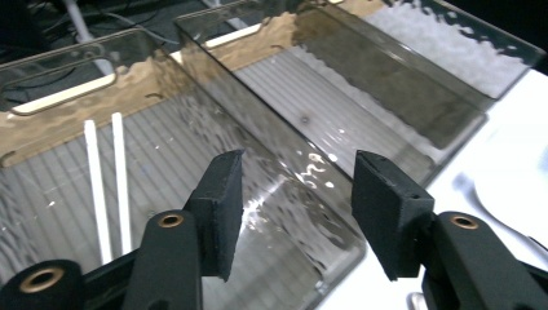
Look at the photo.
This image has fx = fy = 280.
In this image, which is closer: the spot at <445, 74> or the spot at <208, 212>? Reply in plain English. The spot at <208, 212> is closer.
depth of the spot at <20, 94>
Roughly is fine. Reply in plain English. 221 mm.
State how much farther from the camera the spot at <48, 144> is than the spot at <20, 230>. Roughly is fine. Reply in plain English. Around 52 mm deeper.
From the camera, how far is the chopsticks at <122, 185>? Roughly is fine. Reply in plain English. It's 238 mm away.
camera to the spot at <219, 97> distance pls
Roughly is fine. Reply in plain English. I'd say 262 mm.
